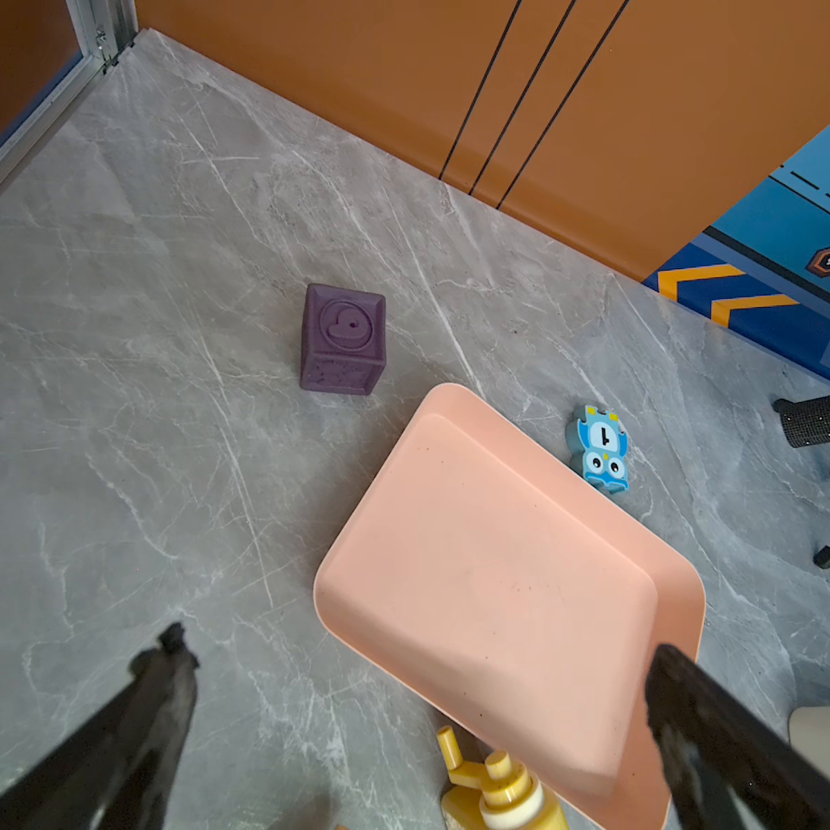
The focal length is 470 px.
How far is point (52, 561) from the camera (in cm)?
26.5
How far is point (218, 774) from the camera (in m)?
0.257
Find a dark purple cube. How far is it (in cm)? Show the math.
Location: (344, 337)
Opposite edges: (341, 394), (347, 289)
Size in pixels = √((347 − 341)² + (394 − 289)²) = 105 px
Physical size ≈ 7.2 cm
Distance from the camera = focal length × physical size ÷ size in pixels = 470 × 7.2 ÷ 105 = 32.2 cm
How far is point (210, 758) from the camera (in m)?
0.259
